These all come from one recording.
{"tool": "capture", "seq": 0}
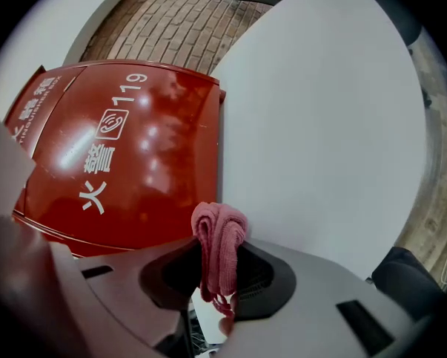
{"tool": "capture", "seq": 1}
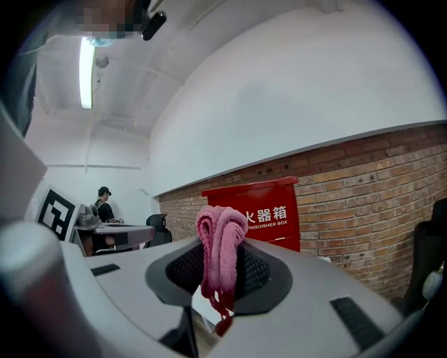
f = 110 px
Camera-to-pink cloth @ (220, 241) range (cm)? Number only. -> 8.4
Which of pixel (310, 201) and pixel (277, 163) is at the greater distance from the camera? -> pixel (277, 163)
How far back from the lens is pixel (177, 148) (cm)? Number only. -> 130.5
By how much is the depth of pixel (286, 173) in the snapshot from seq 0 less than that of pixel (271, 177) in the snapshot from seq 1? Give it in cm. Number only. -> 61.1
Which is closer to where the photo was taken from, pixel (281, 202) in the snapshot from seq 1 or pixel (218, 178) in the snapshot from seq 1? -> pixel (281, 202) in the snapshot from seq 1
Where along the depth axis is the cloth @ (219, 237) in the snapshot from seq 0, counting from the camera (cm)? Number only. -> 8.9
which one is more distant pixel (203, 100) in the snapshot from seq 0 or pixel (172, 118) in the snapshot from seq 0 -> pixel (203, 100) in the snapshot from seq 0
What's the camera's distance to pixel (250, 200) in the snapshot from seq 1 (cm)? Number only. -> 36.3
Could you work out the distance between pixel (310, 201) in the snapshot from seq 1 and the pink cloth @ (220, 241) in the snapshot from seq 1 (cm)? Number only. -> 71.7
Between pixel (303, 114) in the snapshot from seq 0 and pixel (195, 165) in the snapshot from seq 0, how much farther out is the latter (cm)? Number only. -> 5.8
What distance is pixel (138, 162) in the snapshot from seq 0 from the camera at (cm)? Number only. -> 10.7
